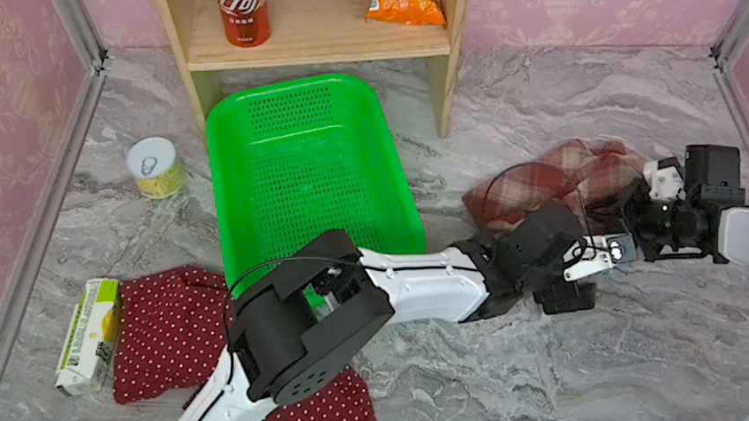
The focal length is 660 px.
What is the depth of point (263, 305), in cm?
56.2
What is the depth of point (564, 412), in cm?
83.4
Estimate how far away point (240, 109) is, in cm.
104.3
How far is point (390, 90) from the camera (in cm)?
117.5
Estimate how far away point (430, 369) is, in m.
0.865
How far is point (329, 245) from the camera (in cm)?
57.2
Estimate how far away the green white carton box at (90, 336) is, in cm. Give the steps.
Endpoints: (80, 396), (99, 276)
Actual span ≈ 15.0 cm
Span in the image = √((99 - 80)² + (396 - 276)²) = 121 px
Depth = focal length × actual span / span in the image = 660 × 15.0 / 121 = 81.8 cm
